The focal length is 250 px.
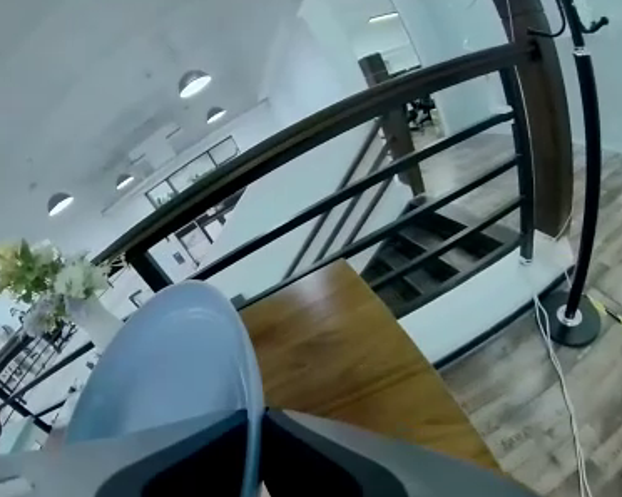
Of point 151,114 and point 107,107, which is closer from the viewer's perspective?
point 107,107

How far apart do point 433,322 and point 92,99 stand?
17.534ft

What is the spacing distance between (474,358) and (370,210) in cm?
161.7

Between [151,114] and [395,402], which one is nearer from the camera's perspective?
[395,402]

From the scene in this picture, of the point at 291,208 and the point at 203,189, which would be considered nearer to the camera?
the point at 203,189

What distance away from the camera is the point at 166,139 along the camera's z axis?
5357mm

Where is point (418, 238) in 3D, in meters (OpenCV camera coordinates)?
(0.904, -0.097, 2.112)

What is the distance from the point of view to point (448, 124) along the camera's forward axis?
320.5 cm

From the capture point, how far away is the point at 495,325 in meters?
0.977

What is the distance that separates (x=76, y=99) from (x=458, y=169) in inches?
210.02

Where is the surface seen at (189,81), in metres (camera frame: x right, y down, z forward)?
(-1.598, -2.443, 3.068)

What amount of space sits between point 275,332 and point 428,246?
1.820 m

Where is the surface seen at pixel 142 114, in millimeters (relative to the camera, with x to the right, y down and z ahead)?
(-3326, -2931, 4332)

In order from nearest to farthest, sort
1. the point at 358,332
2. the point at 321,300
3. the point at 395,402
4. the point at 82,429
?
the point at 82,429 → the point at 395,402 → the point at 358,332 → the point at 321,300

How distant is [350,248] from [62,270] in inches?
30.13

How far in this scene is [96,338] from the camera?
1.208ft

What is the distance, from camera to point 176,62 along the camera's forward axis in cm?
377.5

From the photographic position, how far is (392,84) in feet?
2.184

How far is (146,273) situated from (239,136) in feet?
22.284

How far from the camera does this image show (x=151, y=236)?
0.623 m

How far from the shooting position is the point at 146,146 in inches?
201.55

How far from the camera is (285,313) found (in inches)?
19.08

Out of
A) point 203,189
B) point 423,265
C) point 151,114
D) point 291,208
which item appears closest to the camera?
point 203,189
